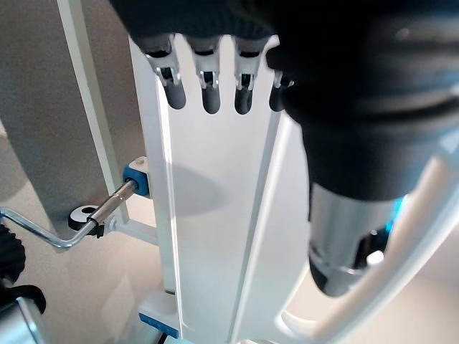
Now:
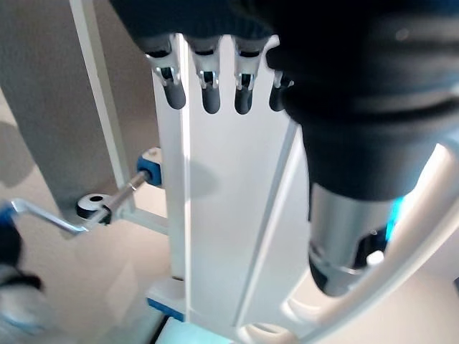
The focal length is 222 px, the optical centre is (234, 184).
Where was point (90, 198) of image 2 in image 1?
[82, 210]
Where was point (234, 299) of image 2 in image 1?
[227, 312]
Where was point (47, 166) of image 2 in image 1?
[38, 177]
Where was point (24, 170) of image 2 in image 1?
[15, 182]
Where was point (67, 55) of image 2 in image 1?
[59, 66]
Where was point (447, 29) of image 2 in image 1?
on the gripper
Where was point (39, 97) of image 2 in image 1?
[30, 107]
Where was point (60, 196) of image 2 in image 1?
[52, 207]
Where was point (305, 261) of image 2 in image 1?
[298, 269]
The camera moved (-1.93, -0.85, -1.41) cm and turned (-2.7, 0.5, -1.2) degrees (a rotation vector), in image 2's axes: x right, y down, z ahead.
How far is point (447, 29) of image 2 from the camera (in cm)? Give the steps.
In image 1: it moves with the camera, so can't triangulate
Estimated depth ~ 4.0 cm
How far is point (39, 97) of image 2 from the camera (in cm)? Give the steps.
In image 1: (30, 107)
Lens distortion: small
Without the rotation = (30, 107) rotated by (2.7, -0.5, 1.2) degrees = (24, 90)
Disparity in x = 24 - 39 = -15 px
Pixels from centre = 24 - 234 = -210 px
Depth = (focal length * move right - pixels from centre * move ahead) / disparity = (222 * (-1.93) - (-210) * (-1.41)) / (-15) = (-428.46 - 296.1) / (-15) = -724.56 / (-15) = 48.3 cm
